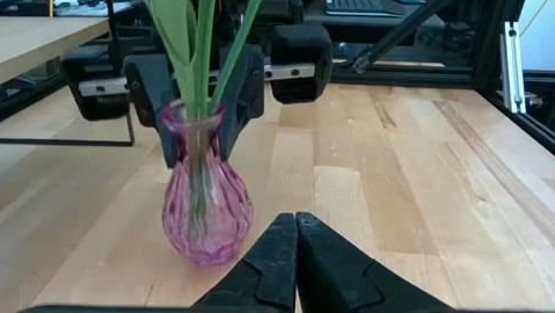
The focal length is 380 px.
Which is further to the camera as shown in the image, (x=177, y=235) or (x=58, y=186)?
(x=58, y=186)

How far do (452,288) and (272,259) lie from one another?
0.24 metres

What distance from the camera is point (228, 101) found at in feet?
0.72

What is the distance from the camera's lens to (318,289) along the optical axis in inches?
3.04

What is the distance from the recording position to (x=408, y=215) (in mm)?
345

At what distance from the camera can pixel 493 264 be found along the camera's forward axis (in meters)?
0.29

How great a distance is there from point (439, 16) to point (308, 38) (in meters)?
0.55

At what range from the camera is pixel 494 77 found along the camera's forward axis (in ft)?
2.17

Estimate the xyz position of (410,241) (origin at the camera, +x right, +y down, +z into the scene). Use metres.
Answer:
(0.108, 0.069, 0.312)

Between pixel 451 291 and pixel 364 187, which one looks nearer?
pixel 451 291

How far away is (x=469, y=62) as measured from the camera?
27.10 inches

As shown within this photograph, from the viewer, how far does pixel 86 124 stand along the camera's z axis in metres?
0.49

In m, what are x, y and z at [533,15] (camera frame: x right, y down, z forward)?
(0.439, -0.242, 0.681)

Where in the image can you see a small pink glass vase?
[205, 202]

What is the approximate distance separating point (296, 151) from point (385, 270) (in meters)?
0.38

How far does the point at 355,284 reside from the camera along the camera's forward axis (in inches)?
2.55

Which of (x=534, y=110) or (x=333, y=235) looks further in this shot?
(x=534, y=110)

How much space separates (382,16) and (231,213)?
32.73 inches
